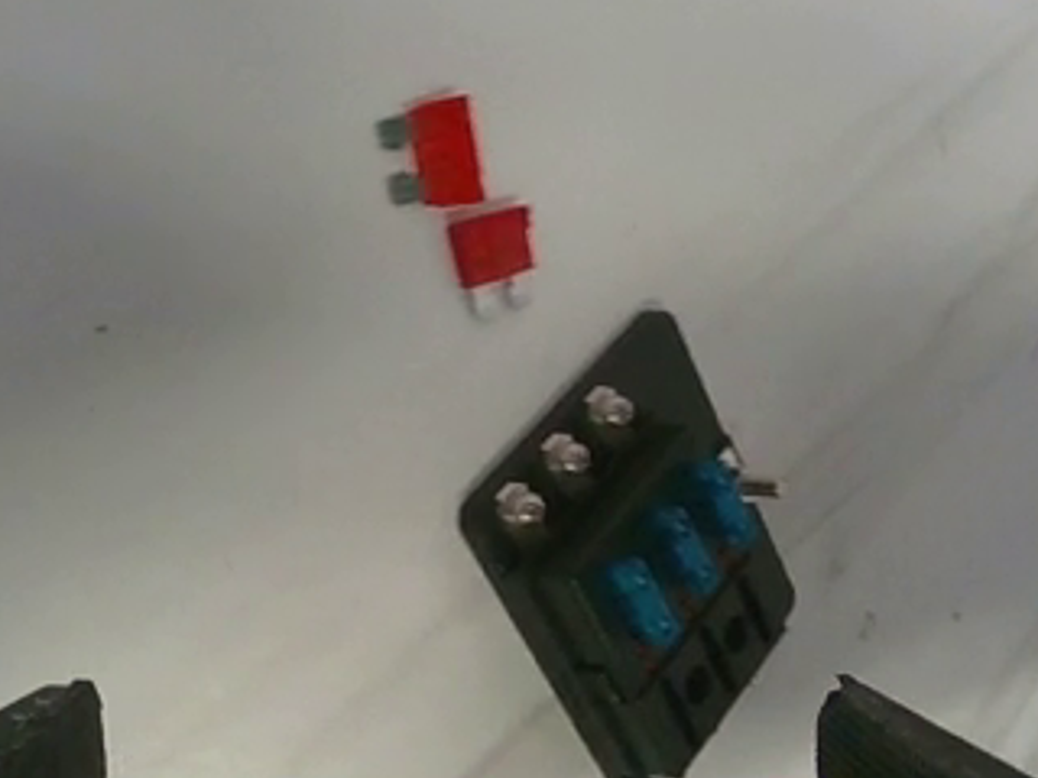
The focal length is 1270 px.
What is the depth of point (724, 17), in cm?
27.8
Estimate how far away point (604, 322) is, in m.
0.261
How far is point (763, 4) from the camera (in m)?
0.287
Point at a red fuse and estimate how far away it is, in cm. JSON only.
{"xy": [439, 134], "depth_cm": 22.5}
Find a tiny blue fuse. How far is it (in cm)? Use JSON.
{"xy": [721, 507], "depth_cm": 24.8}
